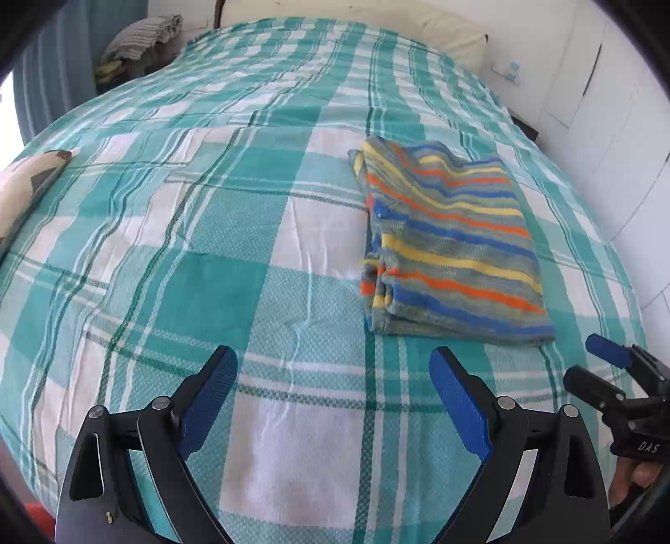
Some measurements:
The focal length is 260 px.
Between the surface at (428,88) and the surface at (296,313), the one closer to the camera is the surface at (296,313).
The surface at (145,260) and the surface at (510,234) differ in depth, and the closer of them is the surface at (145,260).
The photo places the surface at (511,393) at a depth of 146mm.
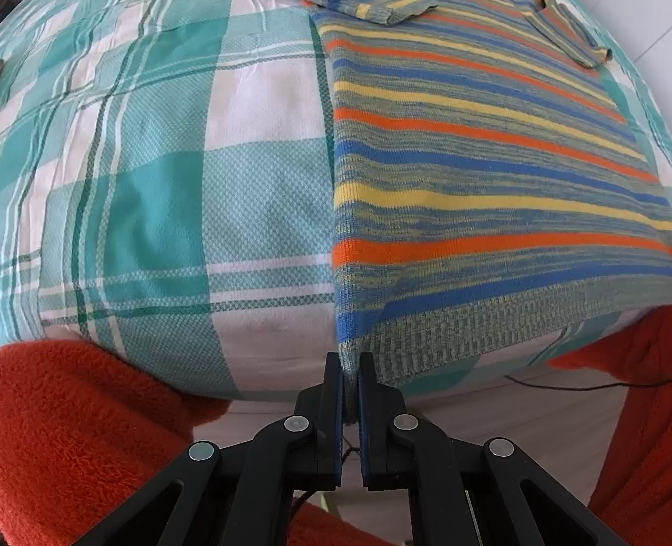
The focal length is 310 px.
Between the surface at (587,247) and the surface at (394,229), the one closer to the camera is the surface at (394,229).
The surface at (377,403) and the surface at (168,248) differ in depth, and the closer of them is the surface at (377,403).
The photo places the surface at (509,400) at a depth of 655mm.
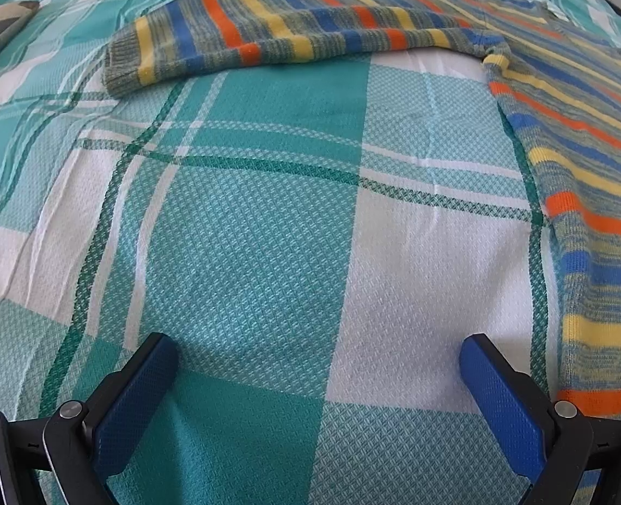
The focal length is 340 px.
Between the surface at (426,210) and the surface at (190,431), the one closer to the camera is the surface at (190,431).
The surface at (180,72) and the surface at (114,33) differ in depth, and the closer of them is the surface at (180,72).
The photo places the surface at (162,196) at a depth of 116mm.
